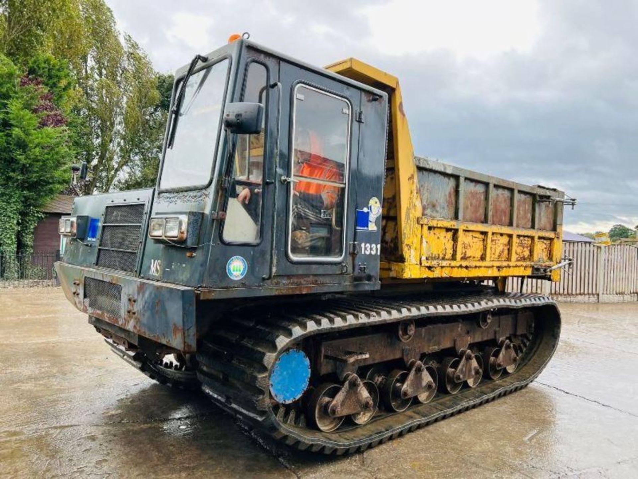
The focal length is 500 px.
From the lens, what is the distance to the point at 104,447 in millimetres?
3910

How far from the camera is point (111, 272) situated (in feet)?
13.1

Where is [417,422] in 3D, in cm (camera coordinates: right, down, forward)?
(87, 162, 446)

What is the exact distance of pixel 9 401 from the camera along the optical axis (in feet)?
15.9

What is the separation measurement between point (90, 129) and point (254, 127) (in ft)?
77.5

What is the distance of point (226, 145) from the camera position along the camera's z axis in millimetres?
3277

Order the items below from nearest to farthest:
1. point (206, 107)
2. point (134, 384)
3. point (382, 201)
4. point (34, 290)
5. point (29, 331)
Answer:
point (206, 107), point (382, 201), point (134, 384), point (29, 331), point (34, 290)

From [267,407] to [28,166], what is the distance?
600 inches

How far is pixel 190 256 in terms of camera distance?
3.24 meters

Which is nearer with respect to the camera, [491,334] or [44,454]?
[44,454]

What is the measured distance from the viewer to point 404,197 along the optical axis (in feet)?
14.8

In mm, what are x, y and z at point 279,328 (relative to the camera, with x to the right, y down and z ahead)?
(-271, 619, 3500)

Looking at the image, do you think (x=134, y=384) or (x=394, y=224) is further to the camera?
(x=134, y=384)

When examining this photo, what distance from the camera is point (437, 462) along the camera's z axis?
392 cm

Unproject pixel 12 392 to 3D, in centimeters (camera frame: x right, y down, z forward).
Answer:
(-310, 154, 510)

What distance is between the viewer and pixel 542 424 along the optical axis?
4828 mm

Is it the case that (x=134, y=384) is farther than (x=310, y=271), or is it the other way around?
(x=134, y=384)

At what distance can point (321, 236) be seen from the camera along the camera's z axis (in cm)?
387

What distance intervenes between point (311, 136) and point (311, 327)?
141 cm

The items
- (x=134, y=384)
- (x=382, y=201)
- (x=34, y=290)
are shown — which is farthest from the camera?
(x=34, y=290)

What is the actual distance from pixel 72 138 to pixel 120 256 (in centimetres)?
1802

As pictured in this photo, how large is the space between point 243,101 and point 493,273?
3.53 metres

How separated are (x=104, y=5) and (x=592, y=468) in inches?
1060
